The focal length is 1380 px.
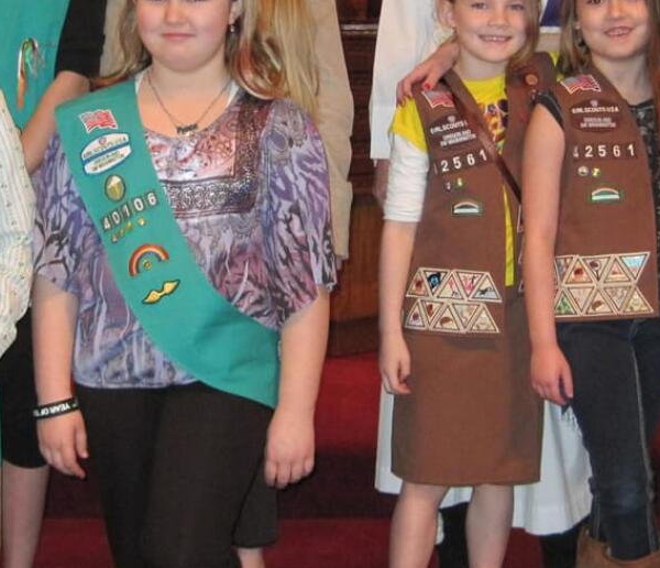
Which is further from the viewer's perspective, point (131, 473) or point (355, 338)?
point (355, 338)

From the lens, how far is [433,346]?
2.49m

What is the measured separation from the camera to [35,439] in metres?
2.53

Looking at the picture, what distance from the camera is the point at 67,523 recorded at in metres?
3.58

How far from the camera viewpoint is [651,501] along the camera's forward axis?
251 centimetres

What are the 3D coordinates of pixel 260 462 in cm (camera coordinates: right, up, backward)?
(-11, -28, -221)

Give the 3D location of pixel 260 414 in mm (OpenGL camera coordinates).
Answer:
(-111, -205, -2194)

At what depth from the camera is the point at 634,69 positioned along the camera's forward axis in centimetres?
250

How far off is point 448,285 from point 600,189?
316mm

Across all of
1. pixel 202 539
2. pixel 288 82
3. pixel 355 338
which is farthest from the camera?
pixel 355 338

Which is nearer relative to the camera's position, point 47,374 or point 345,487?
point 47,374

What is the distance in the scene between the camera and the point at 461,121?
2.47m

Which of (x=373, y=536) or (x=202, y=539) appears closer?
(x=202, y=539)

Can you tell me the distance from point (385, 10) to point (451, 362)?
33.2 inches

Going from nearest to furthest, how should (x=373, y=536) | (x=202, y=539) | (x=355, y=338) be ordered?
(x=202, y=539) → (x=373, y=536) → (x=355, y=338)

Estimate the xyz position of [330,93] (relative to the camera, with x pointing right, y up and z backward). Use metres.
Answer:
(0.00, 0.37, -2.65)

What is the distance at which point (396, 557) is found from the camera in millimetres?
2557

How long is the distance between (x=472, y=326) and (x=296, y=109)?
53 centimetres

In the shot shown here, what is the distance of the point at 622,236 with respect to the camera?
2.42 meters

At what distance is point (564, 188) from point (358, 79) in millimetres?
2444

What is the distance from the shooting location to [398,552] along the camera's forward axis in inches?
100

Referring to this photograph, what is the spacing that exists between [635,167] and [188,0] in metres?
0.85

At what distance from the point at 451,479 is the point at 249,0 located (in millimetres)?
907
